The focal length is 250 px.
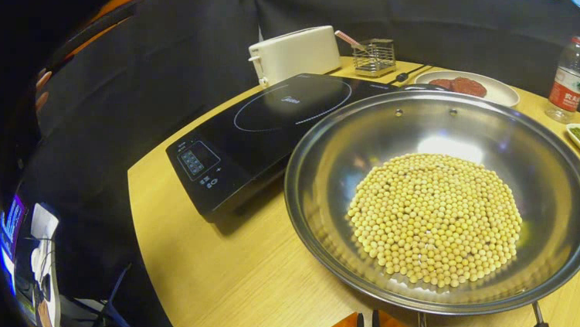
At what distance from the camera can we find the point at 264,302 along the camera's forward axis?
0.634ft

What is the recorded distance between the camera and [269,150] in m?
0.31

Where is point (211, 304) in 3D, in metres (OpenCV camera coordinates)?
(-0.092, 0.151, 0.206)

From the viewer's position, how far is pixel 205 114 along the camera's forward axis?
679 millimetres

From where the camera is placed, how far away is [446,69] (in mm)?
553

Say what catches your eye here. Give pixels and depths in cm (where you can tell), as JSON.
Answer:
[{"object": "water bottle", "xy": [568, 81]}, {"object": "white toaster", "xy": [294, 52], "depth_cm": 54.7}, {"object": "black induction cooktop", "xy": [254, 135], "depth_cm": 34.9}, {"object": "wire utensil holder", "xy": [375, 56]}, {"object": "wooden table", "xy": [231, 294], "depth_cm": 21.0}, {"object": "wide steel pot", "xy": [331, 154], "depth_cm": 25.4}]

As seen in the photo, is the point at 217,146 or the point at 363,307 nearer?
the point at 363,307

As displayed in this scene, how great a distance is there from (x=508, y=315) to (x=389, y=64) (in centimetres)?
64.0

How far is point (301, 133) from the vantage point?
0.32 meters

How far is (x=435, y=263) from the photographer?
15.5 cm

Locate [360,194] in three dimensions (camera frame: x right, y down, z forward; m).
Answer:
(0.071, 0.035, 0.241)

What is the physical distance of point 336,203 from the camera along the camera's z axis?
22.8 cm

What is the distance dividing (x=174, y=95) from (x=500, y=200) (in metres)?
1.27

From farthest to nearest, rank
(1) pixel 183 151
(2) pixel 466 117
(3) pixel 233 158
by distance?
(1) pixel 183 151
(3) pixel 233 158
(2) pixel 466 117

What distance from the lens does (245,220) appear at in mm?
285

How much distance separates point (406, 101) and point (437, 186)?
0.13 m

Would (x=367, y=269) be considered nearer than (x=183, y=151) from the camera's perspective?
Yes

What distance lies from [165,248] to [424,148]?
36.6 centimetres
